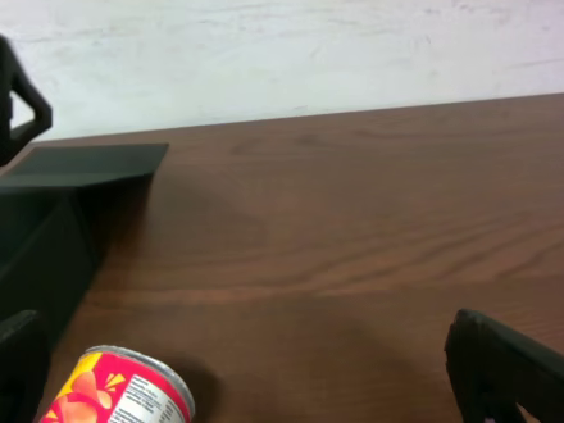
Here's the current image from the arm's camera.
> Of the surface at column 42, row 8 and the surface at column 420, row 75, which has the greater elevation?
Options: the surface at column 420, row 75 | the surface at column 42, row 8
the surface at column 42, row 8
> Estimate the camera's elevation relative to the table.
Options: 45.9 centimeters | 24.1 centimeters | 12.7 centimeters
24.1 centimeters
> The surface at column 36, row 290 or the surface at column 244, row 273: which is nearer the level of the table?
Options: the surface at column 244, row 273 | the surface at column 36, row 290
the surface at column 244, row 273
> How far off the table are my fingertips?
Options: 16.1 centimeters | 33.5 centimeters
16.1 centimeters
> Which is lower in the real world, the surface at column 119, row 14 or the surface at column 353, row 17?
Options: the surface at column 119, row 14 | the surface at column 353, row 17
the surface at column 353, row 17
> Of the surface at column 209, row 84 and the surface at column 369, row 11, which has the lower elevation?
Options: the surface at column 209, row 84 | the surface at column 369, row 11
the surface at column 209, row 84
